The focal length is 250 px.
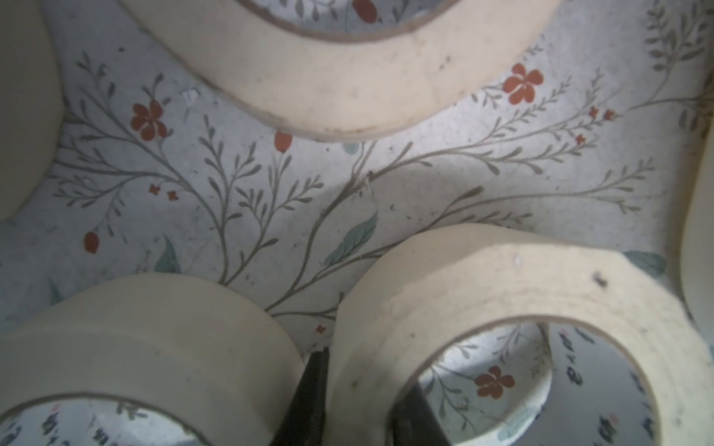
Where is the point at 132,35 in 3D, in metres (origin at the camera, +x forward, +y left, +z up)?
(0.082, 0.074, 0.058)

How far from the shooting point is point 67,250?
0.10 metres

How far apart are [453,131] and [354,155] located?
3.8 cm

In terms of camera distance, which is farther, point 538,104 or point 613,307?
point 538,104

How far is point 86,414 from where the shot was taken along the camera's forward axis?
0.11m

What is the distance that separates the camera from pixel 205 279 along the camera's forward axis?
0.10 m

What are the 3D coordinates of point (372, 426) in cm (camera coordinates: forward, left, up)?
(6.8, -0.4, -5.3)

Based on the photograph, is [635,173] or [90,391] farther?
[635,173]

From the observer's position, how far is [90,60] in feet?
0.27

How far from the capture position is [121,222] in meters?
0.09

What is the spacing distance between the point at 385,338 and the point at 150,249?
9.5 centimetres

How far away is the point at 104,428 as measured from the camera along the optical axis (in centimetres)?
11.2

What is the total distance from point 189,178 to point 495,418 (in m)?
0.17

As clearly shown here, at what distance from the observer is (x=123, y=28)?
0.08 metres

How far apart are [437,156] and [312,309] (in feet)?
0.25

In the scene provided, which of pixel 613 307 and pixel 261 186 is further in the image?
pixel 261 186

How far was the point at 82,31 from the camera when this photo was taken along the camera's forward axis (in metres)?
0.08

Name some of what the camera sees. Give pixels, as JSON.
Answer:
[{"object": "roll", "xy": [483, 278]}]
